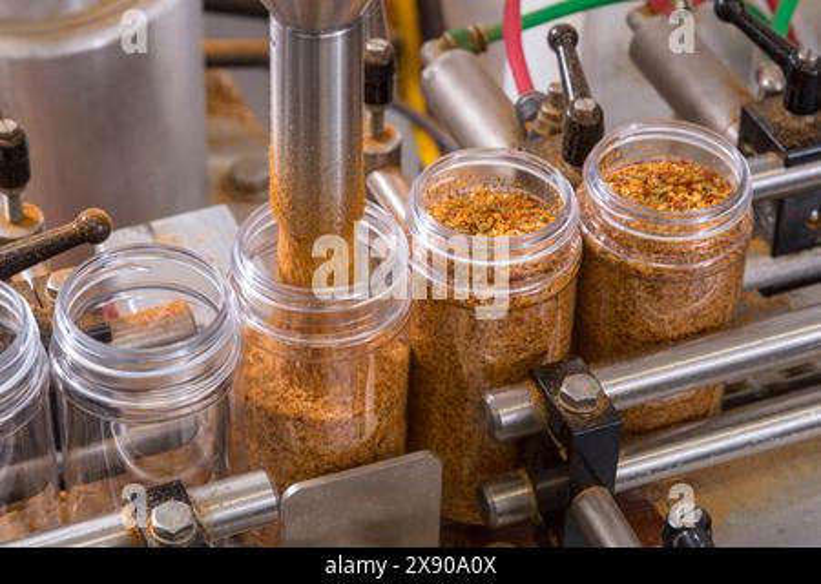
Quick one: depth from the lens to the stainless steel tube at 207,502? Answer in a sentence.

The image puts the stainless steel tube at 207,502 at a depth of 829 millimetres.

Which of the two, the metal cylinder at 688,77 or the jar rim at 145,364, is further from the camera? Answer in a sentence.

Given the metal cylinder at 688,77 and the jar rim at 145,364, the farther one from the lens is the metal cylinder.

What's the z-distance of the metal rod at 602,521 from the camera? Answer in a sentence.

The image puts the metal rod at 602,521 at a depth of 840 millimetres.

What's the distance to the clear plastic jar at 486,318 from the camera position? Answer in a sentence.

From where the picture was taken, the clear plastic jar at 486,318 is about 860 millimetres away.

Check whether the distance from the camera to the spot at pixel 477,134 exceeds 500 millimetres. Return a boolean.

True

